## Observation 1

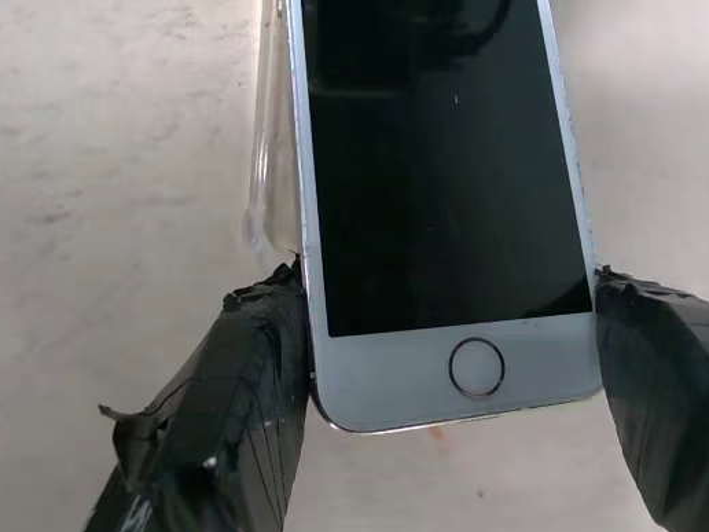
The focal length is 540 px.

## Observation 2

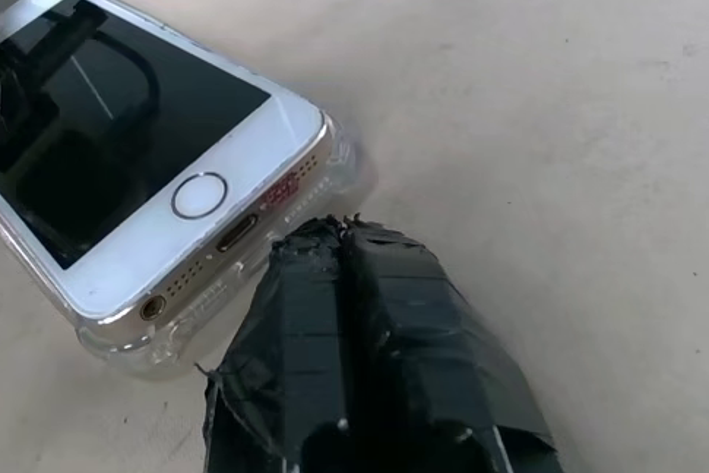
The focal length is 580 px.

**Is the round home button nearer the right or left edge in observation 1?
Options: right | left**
right

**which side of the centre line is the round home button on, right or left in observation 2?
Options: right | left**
left

